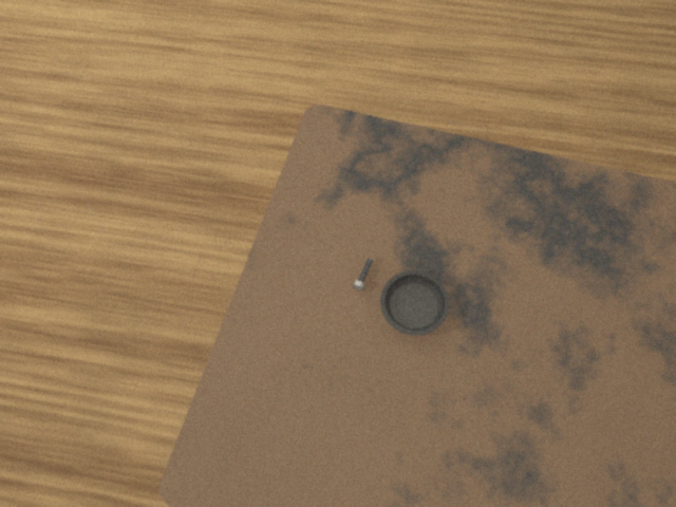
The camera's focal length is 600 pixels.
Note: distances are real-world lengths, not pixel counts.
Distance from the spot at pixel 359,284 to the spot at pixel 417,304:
0.047 m
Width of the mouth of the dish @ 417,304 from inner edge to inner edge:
0.045 m
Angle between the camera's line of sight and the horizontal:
64°
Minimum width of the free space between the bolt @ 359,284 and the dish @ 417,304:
0.015 m
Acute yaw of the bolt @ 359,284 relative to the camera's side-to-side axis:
67°
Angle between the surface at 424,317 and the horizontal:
0°
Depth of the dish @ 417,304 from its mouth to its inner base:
0.008 m
